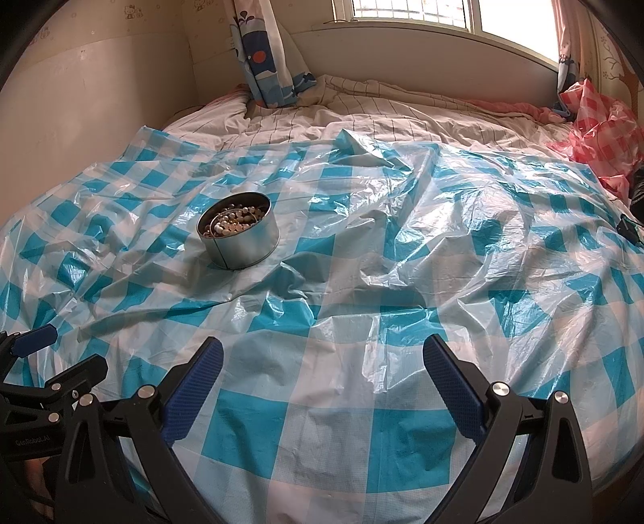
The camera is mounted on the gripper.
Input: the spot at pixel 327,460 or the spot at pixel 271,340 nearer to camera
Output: The spot at pixel 327,460.
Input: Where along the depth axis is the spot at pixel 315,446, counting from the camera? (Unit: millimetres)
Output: 120 mm.
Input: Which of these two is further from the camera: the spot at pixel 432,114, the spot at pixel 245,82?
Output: The spot at pixel 245,82.
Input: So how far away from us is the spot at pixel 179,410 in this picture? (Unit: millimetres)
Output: 61 mm.
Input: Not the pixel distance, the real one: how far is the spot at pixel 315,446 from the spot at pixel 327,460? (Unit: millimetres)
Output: 12 mm.
